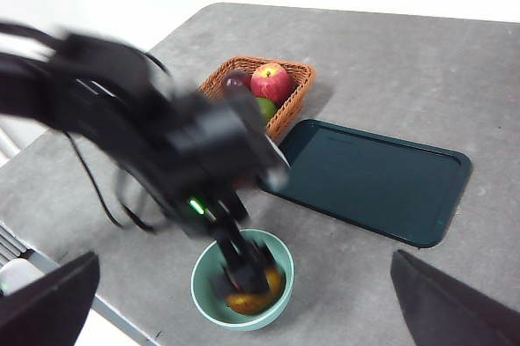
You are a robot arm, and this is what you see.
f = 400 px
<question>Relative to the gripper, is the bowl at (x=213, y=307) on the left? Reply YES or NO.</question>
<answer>YES.</answer>
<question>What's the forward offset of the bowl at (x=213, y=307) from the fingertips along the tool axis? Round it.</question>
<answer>26 centimeters.</answer>
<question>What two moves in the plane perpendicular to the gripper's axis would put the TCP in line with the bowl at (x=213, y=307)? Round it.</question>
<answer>4 centimeters to the left / 24 centimeters down.</answer>
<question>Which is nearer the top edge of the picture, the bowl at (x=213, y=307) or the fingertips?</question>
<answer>The fingertips.</answer>
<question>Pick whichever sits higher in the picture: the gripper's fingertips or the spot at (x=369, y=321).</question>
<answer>The gripper's fingertips.</answer>
